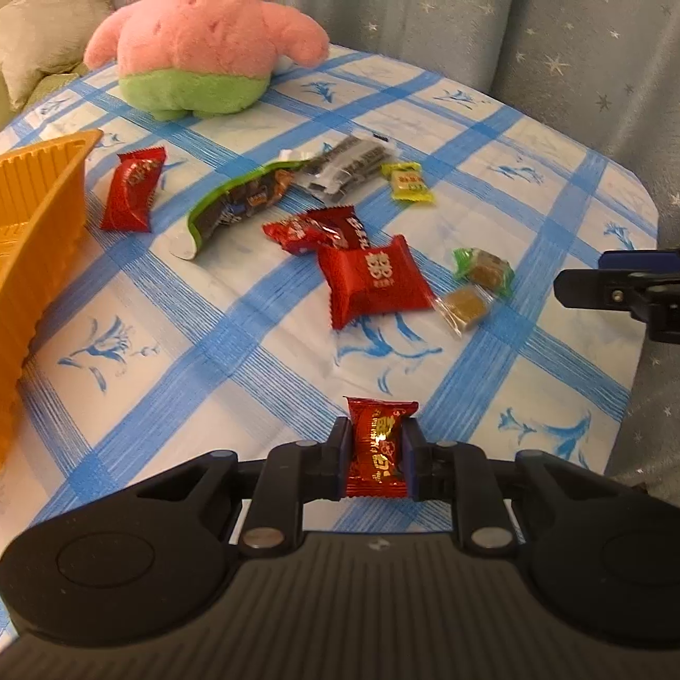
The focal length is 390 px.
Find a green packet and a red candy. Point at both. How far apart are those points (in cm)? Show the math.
Green packet: pixel (247, 194), depth ≈ 22.9 cm
Red candy: pixel (372, 279), depth ≈ 19.8 cm
Offset in the image plane ≈ 10.1 cm
Depth offset = 22.9 − 19.8 = 3.1 cm
Total distance = √(offset in the image plane² + depth offset²) = √(10.1² + 3.1²) = 10.6 cm
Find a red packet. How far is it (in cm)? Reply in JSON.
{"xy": [375, 473], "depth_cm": 13.2}
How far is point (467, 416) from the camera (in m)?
0.19
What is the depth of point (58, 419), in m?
0.16
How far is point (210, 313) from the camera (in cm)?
20.8
